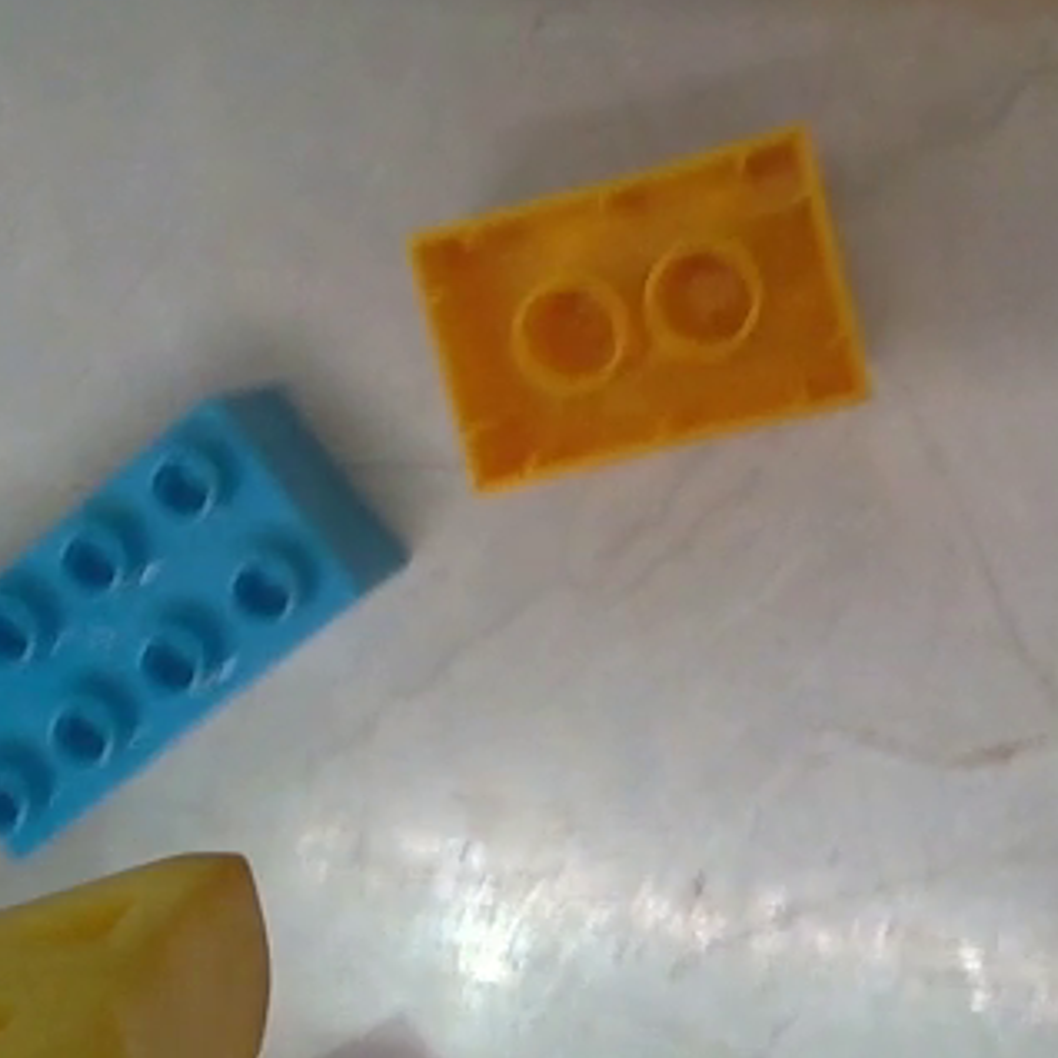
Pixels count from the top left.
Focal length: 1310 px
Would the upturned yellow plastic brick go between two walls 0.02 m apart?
No.

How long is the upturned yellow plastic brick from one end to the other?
Approximately 0.047 m.

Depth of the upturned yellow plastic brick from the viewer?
Approximately 0.151 m.

